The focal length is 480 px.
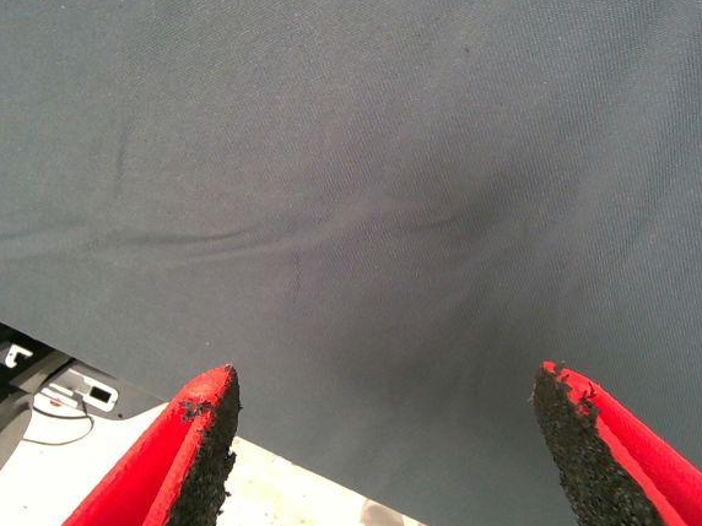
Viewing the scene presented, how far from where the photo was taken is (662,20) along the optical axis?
0.154 m

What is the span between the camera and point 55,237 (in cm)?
18.8

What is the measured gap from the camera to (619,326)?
19.5 cm

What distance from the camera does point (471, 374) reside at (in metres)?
0.205

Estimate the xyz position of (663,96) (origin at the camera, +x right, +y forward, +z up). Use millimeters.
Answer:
(107, 162, 57)

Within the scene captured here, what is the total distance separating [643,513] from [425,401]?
0.149 metres

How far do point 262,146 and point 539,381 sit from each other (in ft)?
0.406

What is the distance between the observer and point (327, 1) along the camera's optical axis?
15.5 cm

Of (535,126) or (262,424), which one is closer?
(535,126)

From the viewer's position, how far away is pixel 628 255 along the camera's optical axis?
0.603 feet

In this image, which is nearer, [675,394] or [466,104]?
[466,104]

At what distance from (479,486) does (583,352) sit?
0.085 meters

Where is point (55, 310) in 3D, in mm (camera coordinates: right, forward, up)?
(-127, 200, -21)

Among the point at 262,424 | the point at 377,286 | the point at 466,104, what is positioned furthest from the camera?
the point at 262,424

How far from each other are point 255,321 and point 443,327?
0.079 metres

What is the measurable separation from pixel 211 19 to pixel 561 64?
118mm

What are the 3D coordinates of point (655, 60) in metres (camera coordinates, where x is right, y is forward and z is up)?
(0.102, 0.158, 0.068)

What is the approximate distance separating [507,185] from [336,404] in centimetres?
11.9

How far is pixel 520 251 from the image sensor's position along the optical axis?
184 millimetres

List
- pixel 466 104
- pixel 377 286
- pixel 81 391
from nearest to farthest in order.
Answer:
pixel 466 104, pixel 377 286, pixel 81 391

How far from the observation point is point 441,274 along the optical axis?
0.619 feet

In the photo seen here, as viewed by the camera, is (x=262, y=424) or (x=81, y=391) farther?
(x=81, y=391)

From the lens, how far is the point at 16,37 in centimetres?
16.1
